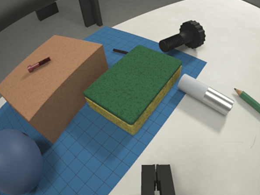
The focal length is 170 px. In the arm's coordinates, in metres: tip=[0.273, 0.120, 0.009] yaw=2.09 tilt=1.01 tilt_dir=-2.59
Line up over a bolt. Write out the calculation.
Bolt: at (38, 64)
Spot straight below the gripper: (154, 174)
Offset right in the image ≈ -0.135 m
Offset up in the image ≈ 0.100 m
Image right, in the arm's axes = (cos(yaw), sin(yaw)) = (cos(2.09), sin(2.09)) = (-0.496, 0.868)
Image up, in the arm's axes = (-sin(yaw), cos(yaw)) = (-0.868, -0.496)
Move = offset right * image right + offset up * image up = -0.135 * (-0.496, 0.868) + 0.100 * (-0.868, -0.496) = (-0.020, -0.167) m
New position = tip + move = (0.273, 0.120) + (-0.020, -0.167) = (0.253, -0.047) m
Length of the move = sqrt((-0.020)^2 + (-0.167)^2) = 0.168 m
Lined up before the move (within 0.02 m)? 0.168 >= 0.02, so no
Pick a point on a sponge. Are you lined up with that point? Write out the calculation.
Sponge: at (133, 87)
Spot straight below the gripper: (154, 174)
Offset right in the image ≈ -0.021 m
Offset up in the image ≈ 0.086 m
Image right, in the arm's axes = (cos(yaw), sin(yaw)) = (cos(2.09), sin(2.09)) = (-0.496, 0.868)
Image up, in the arm's axes = (-sin(yaw), cos(yaw)) = (-0.868, -0.496)
Move = offset right * image right + offset up * image up = -0.021 * (-0.496, 0.868) + 0.086 * (-0.868, -0.496) = (-0.064, -0.061) m
New position = tip + move = (0.273, 0.120) + (-0.064, -0.061) = (0.209, 0.059) m
Length of the move = sqrt((-0.064)^2 + (-0.061)^2) = 0.088 m
Lined up (within 0.02 m)? 0.088 >= 0.02, so no
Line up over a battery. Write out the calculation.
Battery: at (205, 94)
Spot straight below the gripper: (154, 174)
Offset right in the image ≈ 0.061 m
Offset up in the image ≈ 0.083 m
Image right, in the arm's axes = (cos(yaw), sin(yaw)) = (cos(2.09), sin(2.09)) = (-0.496, 0.868)
Image up, in the arm's axes = (-sin(yaw), cos(yaw)) = (-0.868, -0.496)
Move = offset right * image right + offset up * image up = 0.061 * (-0.496, 0.868) + 0.083 * (-0.868, -0.496) = (-0.102, 0.012) m
New position = tip + move = (0.273, 0.120) + (-0.102, 0.012) = (0.171, 0.132) m
Length of the move = sqrt((-0.102)^2 + 0.012^2) = 0.103 m
Lined up before the move (within 0.02 m)? 0.103 >= 0.02, so no
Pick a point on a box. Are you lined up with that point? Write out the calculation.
Box: at (54, 83)
Spot straight below the gripper: (154, 174)
Offset right in the image ≈ -0.101 m
Offset up in the image ≈ 0.073 m
Image right, in the arm's axes = (cos(yaw), sin(yaw)) = (cos(2.09), sin(2.09)) = (-0.496, 0.868)
Image up, in the arm's axes = (-sin(yaw), cos(yaw)) = (-0.868, -0.496)
Move = offset right * image right + offset up * image up = -0.101 * (-0.496, 0.868) + 0.073 * (-0.868, -0.496) = (-0.013, -0.124) m
New position = tip + move = (0.273, 0.120) + (-0.013, -0.124) = (0.260, -0.004) m
Length of the move = sqrt((-0.013)^2 + (-0.124)^2) = 0.125 m
Lined up (within 0.02 m)? 0.125 >= 0.02, so no
